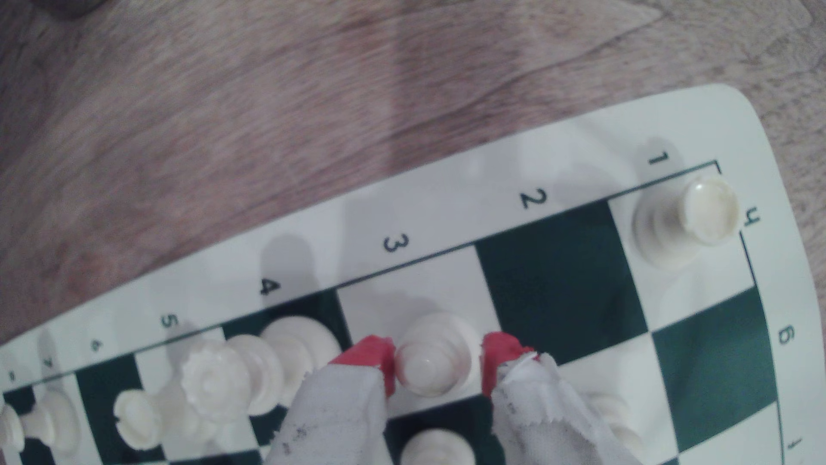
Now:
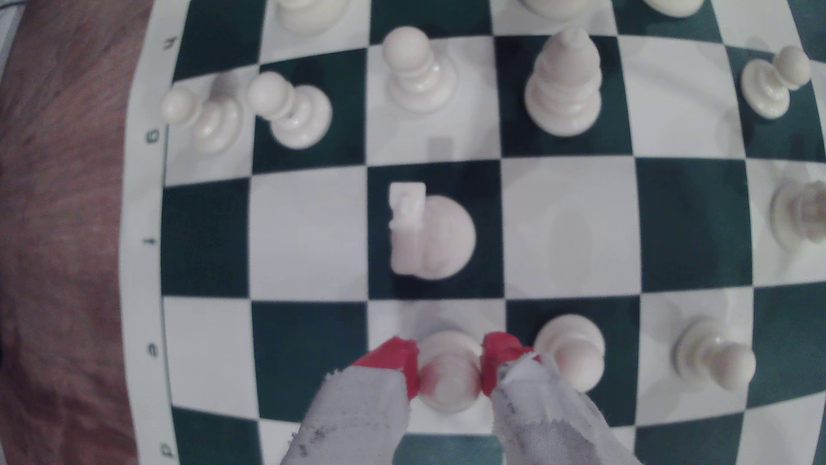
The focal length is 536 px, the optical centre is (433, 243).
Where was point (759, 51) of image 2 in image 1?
[433, 409]
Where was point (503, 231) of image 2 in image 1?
out of view
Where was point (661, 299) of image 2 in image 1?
out of view
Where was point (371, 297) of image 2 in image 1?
out of view
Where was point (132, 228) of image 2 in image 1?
out of view
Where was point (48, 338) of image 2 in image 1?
out of view
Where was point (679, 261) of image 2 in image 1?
out of view
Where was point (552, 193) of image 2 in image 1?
out of view
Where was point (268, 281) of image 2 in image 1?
out of view
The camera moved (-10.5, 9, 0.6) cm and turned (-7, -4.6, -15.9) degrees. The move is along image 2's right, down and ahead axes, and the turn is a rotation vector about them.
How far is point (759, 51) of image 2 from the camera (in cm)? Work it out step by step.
Match in image 1: (433, 409)
Lens distortion: too large to triangulate
Depth ≈ 13.0 cm
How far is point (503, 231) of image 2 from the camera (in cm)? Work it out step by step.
Match in image 1: out of view, so can't triangulate
Depth ≈ 14.0 cm
